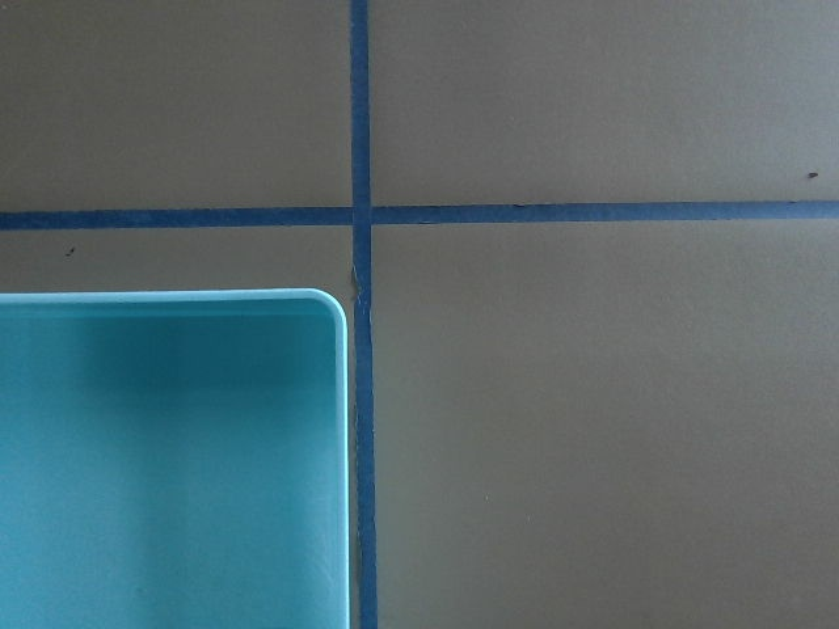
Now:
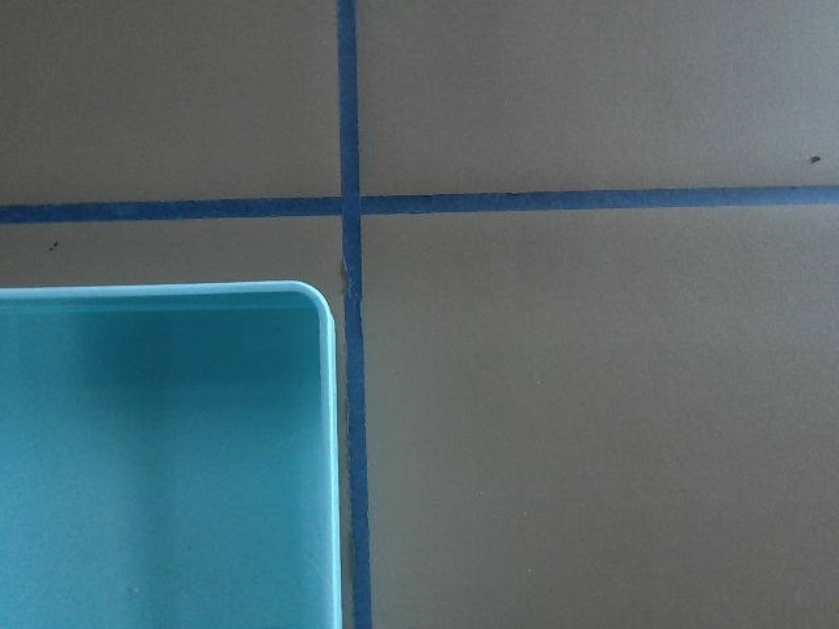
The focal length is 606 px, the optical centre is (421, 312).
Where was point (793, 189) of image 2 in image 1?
[791, 204]
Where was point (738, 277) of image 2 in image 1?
[738, 288]
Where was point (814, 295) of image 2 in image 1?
[812, 307]
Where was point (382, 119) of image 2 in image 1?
[392, 132]
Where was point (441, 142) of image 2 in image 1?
[449, 154]
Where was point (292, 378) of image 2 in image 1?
[302, 383]
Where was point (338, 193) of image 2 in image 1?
[349, 203]
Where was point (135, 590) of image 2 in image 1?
[144, 591]
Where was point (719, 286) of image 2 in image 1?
[719, 297]
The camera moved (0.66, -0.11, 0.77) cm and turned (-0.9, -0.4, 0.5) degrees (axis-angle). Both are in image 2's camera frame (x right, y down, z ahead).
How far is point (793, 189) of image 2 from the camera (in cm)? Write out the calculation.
In image 1: (791, 204)
Lens distortion: small
With the camera's turn undone = (791, 204) rotated by (0.9, 0.4, -0.5) degrees = (797, 190)
Parallax in x = 797 - 793 = 4 px, too small to triangulate
Depth by eye ≈ 34.4 cm
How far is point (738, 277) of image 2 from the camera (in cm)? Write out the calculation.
In image 1: (738, 288)
Lens distortion: small
With the camera's turn undone = (738, 288) rotated by (0.9, 0.4, -0.5) degrees = (743, 276)
Parallax in x = 743 - 738 = 5 px, too small to triangulate
Depth by eye ≈ 34.4 cm
